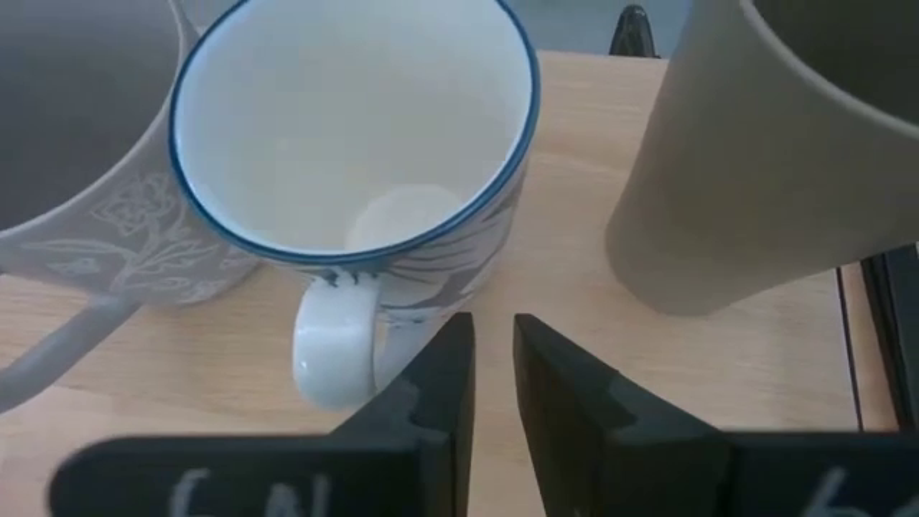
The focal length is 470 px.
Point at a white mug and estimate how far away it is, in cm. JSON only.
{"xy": [295, 85], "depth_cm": 13.2}
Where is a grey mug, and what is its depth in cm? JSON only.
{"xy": [104, 231], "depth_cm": 13.3}
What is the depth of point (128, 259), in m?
0.147
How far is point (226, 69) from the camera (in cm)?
11.8
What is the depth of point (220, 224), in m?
0.097
